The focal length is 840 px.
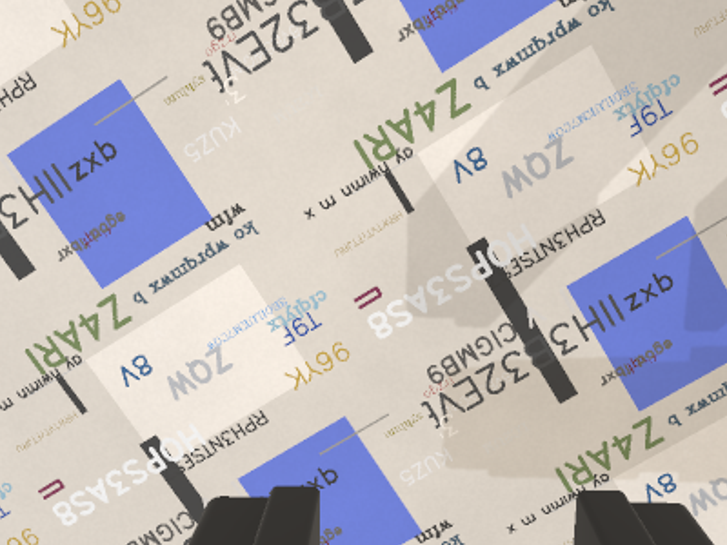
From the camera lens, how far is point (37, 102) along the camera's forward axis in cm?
15.6

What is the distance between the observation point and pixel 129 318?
163mm

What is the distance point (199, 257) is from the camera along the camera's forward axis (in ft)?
0.527

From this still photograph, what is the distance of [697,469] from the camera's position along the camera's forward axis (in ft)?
0.540

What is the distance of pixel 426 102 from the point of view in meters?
0.154

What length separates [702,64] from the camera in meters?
0.150

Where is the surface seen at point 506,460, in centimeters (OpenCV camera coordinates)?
(2.9, 3.8, 16.6)

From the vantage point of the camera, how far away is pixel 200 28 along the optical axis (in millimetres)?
153

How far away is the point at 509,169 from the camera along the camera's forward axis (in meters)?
0.155

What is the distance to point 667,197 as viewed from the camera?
155 mm
